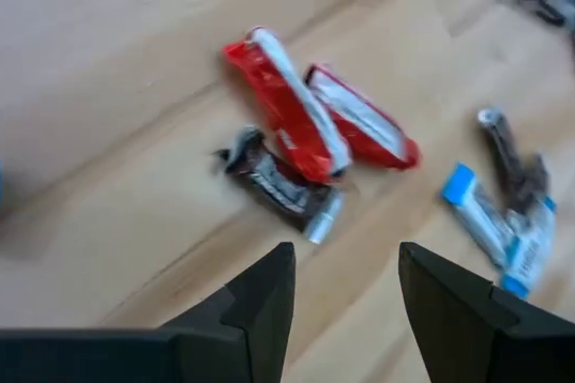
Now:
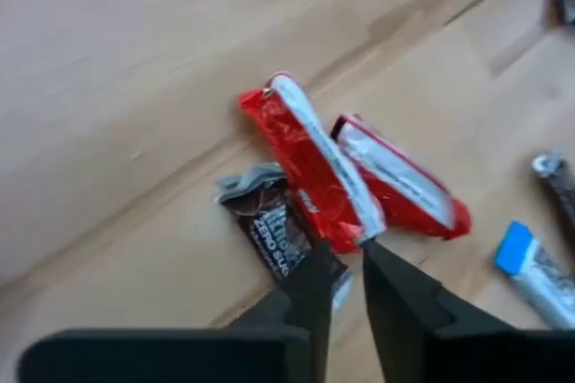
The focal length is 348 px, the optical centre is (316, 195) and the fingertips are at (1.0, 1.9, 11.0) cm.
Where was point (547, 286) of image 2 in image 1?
[483, 216]
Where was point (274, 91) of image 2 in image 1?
[256, 43]
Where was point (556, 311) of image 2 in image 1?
[488, 237]
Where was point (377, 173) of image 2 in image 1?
[344, 114]
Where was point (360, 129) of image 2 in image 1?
[330, 77]
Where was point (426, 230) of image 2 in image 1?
[384, 163]
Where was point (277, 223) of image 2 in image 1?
[270, 170]
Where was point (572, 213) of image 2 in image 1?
[505, 158]
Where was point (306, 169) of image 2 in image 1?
[285, 111]
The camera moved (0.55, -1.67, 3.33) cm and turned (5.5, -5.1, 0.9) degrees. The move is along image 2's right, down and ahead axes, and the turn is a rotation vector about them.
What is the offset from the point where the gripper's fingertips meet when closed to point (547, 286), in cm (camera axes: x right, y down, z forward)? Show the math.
Match in image 1: (483, 216)
Lens distortion: small
Corrected for the turn = (483, 216) rotated by (-5.5, 5.1, -0.9) degrees = (526, 249)
Shift in y = 249 - 286 = -37 px
Pixels from centre = 249 - 195 = 54 px
Depth = (focal length * move down - pixels from centre * move ahead) / shift = (348 * (-1.67) - 54 * 3.33) / (-37) = (-581.16 - 179.82) / (-37) = -760.98 / (-37) = 20.6 cm
Right of the camera = (x - centre x) * depth / focal length = (547 - 316) * 20.6 / 348 = 13.7 cm
Down from the camera = (y - centre y) * depth / focal length = (286 - 195) * 20.6 / 348 = 5.4 cm
From the fingertips = (right, down, depth) - fingertips = (13.7, 5.4, 20.6) - (1.0, 1.9, 11.0) = (12.7, 3.5, 9.6) cm
Would closing now pinch that exact spot? no
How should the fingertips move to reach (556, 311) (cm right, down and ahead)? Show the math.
Match in image 1: (488, 237)
Lens distortion: small
Corrected for the turn = (488, 237) rotated by (-5.5, 5.1, -0.9) degrees = (533, 271)
Shift in y = 271 - 311 = -40 px
Pixels from centre = 271 - 195 = 76 px
Depth = (focal length * move down - pixels from centre * move ahead) / shift = (348 * (-1.67) - 76 * 3.33) / (-40) = (-581.16 - 253.08) / (-40) = -834.24 / (-40) = 20.9 cm
Right of the camera: about 14.6 cm
Down from the camera: about 7.1 cm
From the fingertips = (right, down, depth) - fingertips = (14.6, 7.1, 20.9) - (1.0, 1.9, 11.0) = (13.6, 5.2, 9.9) cm
Would closing now pinch that exact spot? no
